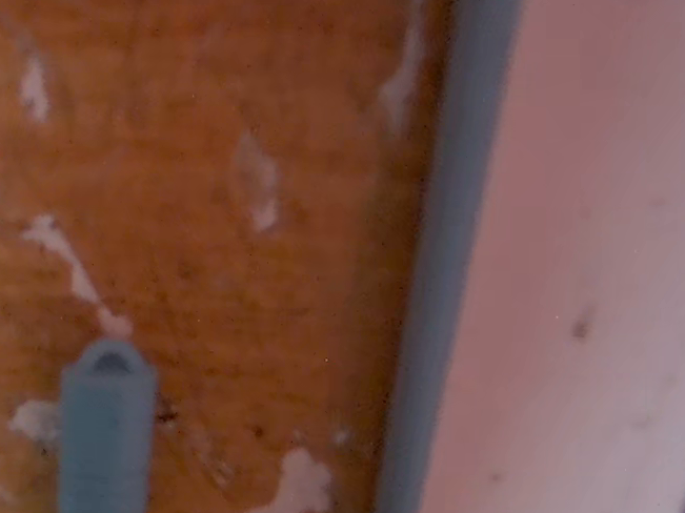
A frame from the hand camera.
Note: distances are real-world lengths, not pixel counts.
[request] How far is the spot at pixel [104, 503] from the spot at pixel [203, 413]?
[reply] Estimated: 1.3 cm.
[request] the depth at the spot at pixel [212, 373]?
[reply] That's 6.7 cm.
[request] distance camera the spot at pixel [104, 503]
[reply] 6.3 cm from the camera.
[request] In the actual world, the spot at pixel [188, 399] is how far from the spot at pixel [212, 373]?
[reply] It's about 0.3 cm.
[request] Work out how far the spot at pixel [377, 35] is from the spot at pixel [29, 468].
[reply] Just about 4.7 cm.
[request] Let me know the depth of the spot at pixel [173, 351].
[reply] The camera is 6.5 cm from the spot at pixel [173, 351].
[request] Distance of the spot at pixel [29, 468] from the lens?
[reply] It's about 6.4 cm away.
